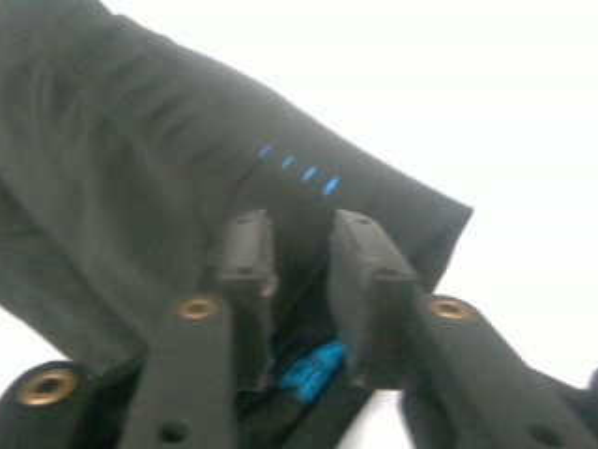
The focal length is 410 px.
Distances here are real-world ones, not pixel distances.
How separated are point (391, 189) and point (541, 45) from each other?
0.170 m

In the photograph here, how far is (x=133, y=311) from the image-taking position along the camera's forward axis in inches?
4.76

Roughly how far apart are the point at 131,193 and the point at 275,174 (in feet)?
0.162

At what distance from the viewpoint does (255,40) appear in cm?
23.7

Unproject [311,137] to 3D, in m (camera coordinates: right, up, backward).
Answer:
(0.004, 0.030, -0.140)

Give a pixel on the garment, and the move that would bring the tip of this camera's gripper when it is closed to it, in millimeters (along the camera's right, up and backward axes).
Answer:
[124, 176], offset (-58, 25, -22)

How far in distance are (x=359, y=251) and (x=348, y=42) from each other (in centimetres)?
19.1

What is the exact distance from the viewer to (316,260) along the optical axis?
11.9 centimetres

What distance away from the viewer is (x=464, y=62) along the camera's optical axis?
228mm

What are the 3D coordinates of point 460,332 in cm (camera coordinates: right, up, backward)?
(2.5, -1.6, -6.5)

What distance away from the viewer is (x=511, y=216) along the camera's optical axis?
18.2 cm

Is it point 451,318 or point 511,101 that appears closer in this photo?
point 451,318

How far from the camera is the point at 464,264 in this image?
0.170 m

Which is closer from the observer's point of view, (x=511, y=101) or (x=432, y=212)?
(x=432, y=212)

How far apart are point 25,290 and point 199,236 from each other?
0.257 feet

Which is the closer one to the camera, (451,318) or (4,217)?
(451,318)

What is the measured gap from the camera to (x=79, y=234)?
0.437ft

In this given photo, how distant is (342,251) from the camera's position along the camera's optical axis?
90 mm
